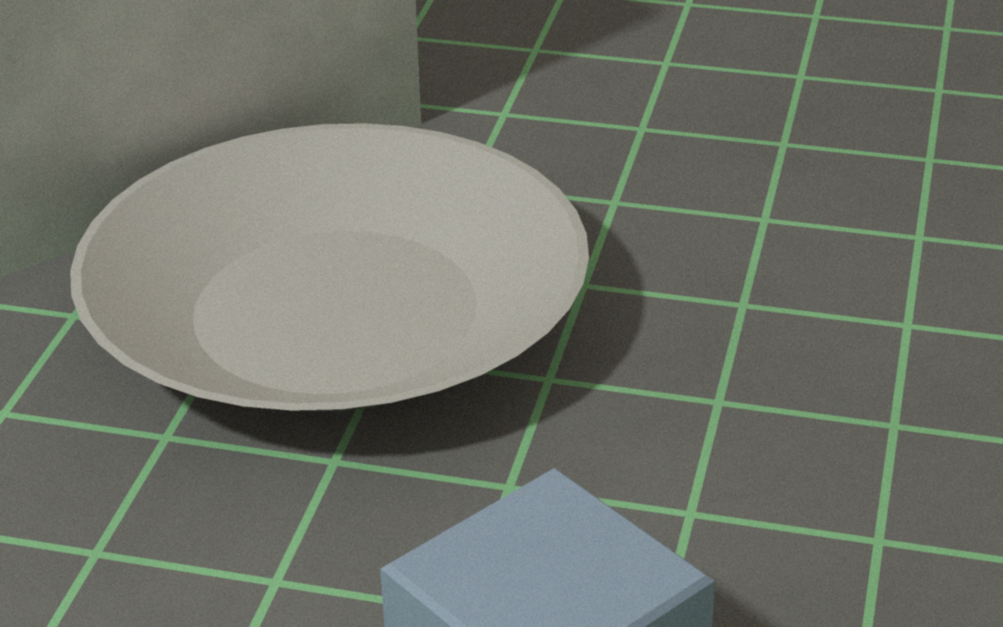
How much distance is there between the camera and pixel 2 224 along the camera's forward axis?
60.6 centimetres

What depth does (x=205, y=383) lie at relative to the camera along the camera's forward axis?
0.54 m

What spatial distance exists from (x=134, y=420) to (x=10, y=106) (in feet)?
0.35

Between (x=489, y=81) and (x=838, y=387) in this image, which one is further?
(x=489, y=81)

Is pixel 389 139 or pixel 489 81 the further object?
pixel 489 81

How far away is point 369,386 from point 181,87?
0.13 m

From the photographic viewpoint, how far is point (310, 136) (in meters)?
0.64

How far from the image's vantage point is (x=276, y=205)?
2.058 ft

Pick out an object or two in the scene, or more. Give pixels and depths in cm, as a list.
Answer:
- plate (329,266): 60.9 cm

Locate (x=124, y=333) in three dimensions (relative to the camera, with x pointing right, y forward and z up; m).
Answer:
(-0.105, 0.557, -0.006)

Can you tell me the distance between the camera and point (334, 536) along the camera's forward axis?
1.687 feet

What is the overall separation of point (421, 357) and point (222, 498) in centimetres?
7.6

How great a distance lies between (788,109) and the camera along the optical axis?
0.69 meters

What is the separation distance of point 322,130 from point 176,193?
2.08 inches

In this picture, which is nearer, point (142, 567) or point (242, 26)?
point (142, 567)

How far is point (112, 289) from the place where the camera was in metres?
0.58

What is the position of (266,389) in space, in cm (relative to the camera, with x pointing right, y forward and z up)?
(-6.5, 55.6, -2.1)

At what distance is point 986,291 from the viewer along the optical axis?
0.60 m
